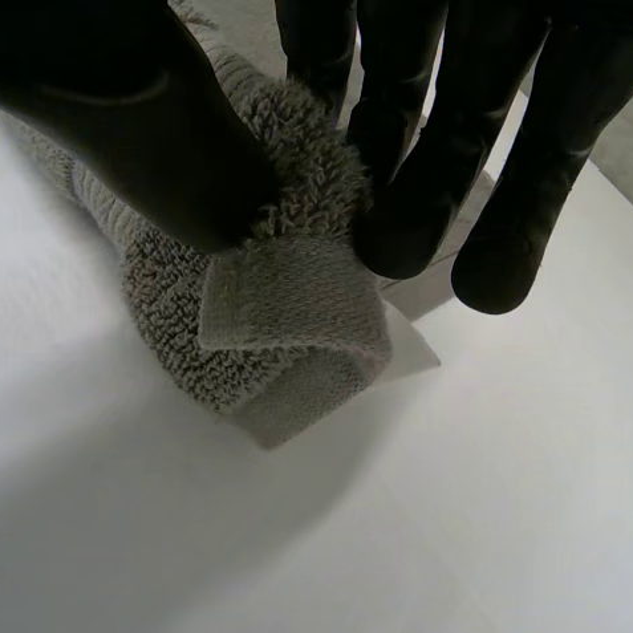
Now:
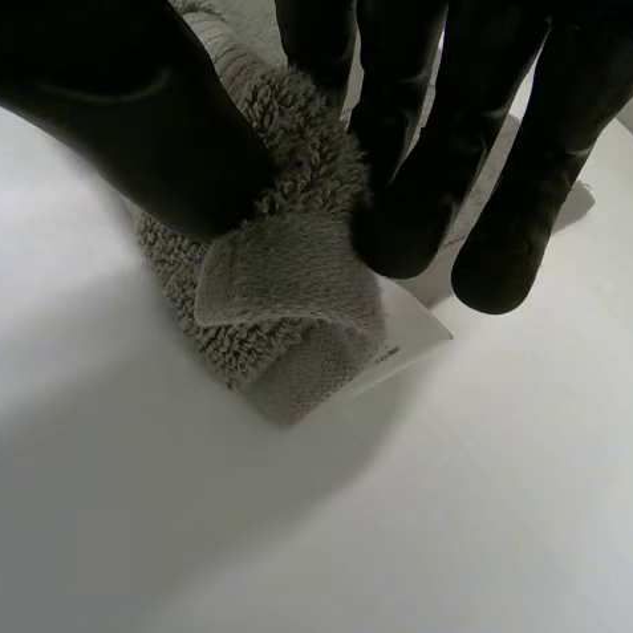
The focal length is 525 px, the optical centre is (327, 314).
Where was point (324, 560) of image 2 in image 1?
[241, 611]
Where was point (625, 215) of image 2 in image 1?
[577, 247]
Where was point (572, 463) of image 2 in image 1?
[502, 502]
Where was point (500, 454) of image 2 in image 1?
[429, 497]
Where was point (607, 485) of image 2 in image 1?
[536, 522]
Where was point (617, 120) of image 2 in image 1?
hidden
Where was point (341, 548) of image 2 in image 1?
[259, 598]
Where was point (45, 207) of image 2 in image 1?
out of view
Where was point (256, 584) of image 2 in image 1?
out of view
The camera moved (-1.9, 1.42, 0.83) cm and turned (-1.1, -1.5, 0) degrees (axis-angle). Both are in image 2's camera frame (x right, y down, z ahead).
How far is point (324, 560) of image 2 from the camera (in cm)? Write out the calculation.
Match in image 1: (241, 611)
Lens distortion: small
Corrected for the turn = (241, 611) rotated by (1.1, 1.5, 0) degrees = (256, 597)
Disparity in x = 256 - 324 = -68 px
Pixels from centre = 256 - 327 = -71 px
Depth = (focal length * move right - pixels from centre * move ahead) / disparity = (525 * (-1.9) - (-71) * 0.83) / (-68) = (-997.5 - (-58.93)) / (-68) = -938.57 / (-68) = 13.8 cm
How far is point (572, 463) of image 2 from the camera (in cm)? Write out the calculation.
Match in image 1: (502, 502)
Lens distortion: small
Corrected for the turn = (502, 502) rotated by (1.1, 1.5, 0) degrees = (516, 492)
Disparity in x = 516 - 572 = -56 px
Pixels from centre = 516 - 327 = 189 px
Depth = (focal length * move right - pixels from centre * move ahead) / disparity = (525 * (-1.9) - 189 * 0.83) / (-56) = (-997.5 - 156.87) / (-56) = -1154.37 / (-56) = 20.6 cm
